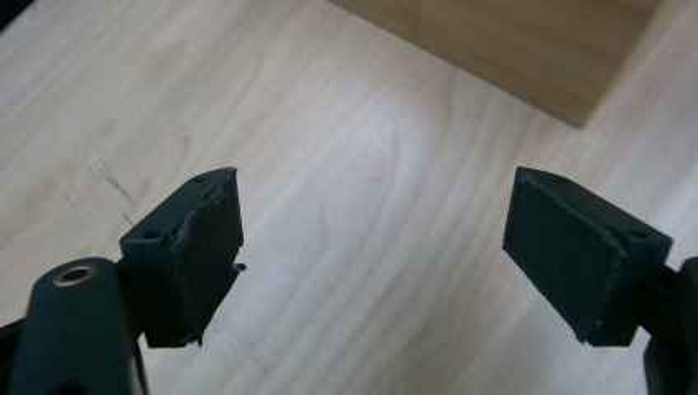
What's the distance from my viewpoint to the surface at 422,81 in centimeters? A rough figure will do. Answer in a sentence.

In camera coordinates, the surface at 422,81 has a depth of 17 cm.

Estimate the camera's range to the surface at 22,244. Give it in centimeters. A rough figure will do. Answer in a sentence.

Relative to the camera, the surface at 22,244 sits at a depth of 20 cm.

What's the range from the camera to the surface at 56,181 in centimeters? A rough figure will do. Answer in a sentence.

The camera sees the surface at 56,181 at a depth of 22 cm.

Find the distance between the surface at 608,242 and the camera. Give it in centimeters. A rough figure will do. Answer in a sentence.

The surface at 608,242 has a depth from the camera of 7 cm.

I'd like the distance from the camera to the surface at 527,300. Give it in centimeters. A rough figure will do. Answer in a sentence.

In camera coordinates, the surface at 527,300 has a depth of 13 cm.

Could you tell me how far apart the surface at 527,300 and the surface at 608,242 really are in centimeters? A rough figure will do. Answer in a sentence.

Measured in 3D, the distance from the surface at 527,300 to the surface at 608,242 is 7 cm.

Find the real distance, not the image one, between the surface at 362,331 and the surface at 422,81. Give it in centimeters. A rough figure will do. Answer in a sentence.

Taking depth into account, the surface at 362,331 and the surface at 422,81 are 12 cm apart.

What distance separates the surface at 362,331 from the camera in centimeters? A rough figure will do. Answer in a sentence.

The surface at 362,331 lies at roughly 14 cm from the camera.

